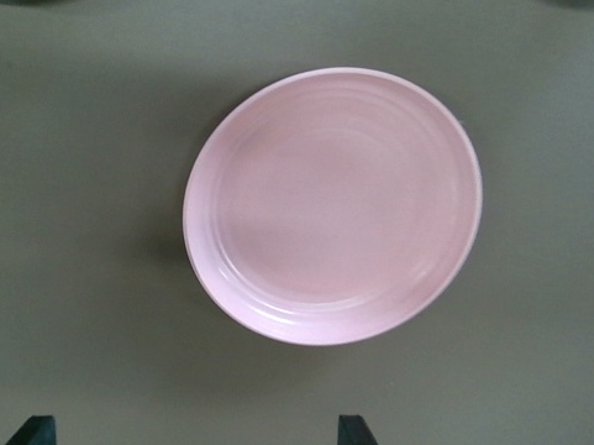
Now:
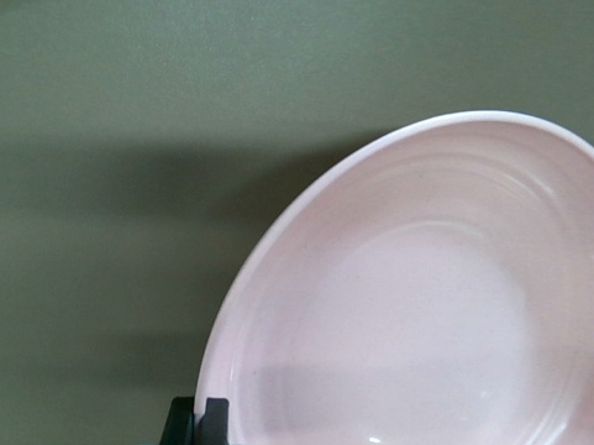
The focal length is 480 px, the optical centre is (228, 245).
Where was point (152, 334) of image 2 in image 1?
[165, 234]
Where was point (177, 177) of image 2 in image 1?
[190, 134]
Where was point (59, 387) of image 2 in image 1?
[101, 265]
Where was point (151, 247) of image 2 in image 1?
[170, 178]
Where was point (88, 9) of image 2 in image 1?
[143, 20]
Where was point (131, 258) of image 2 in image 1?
[156, 184]
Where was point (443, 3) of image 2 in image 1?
[369, 38]
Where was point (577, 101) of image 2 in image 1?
[447, 109]
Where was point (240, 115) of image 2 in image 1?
[234, 98]
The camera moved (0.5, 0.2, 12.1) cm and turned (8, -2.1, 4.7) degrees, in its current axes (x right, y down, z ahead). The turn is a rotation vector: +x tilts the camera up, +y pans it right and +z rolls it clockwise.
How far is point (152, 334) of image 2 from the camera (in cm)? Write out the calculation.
In image 1: (165, 234)
Lens distortion: small
Without the rotation = (165, 234) rotated by (-8, 2.1, -4.7) degrees = (185, 306)
Shift in x = 185 - 152 = 33 px
Pixels from centre = 185 - 228 = -43 px
Depth = (focal length * move right - pixels from centre * move ahead) / shift = (480 * 0.5 - (-43) * 12.1) / 33 = (240 - (-520.3)) / 33 = 760.3 / 33 = 23.0 cm
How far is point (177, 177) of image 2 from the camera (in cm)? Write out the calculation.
In image 1: (190, 134)
Lens distortion: small
Without the rotation = (190, 134) rotated by (-8, 2.1, -4.7) degrees = (202, 206)
Shift in y = 206 - 177 = 29 px
Pixels from centre = 206 - 245 = -39 px
Depth = (focal length * move down - pixels from centre * move ahead) / shift = (480 * 0.2 - (-39) * 12.1) / 29 = (96 - (-471.9)) / 29 = 567.9 / 29 = 19.6 cm
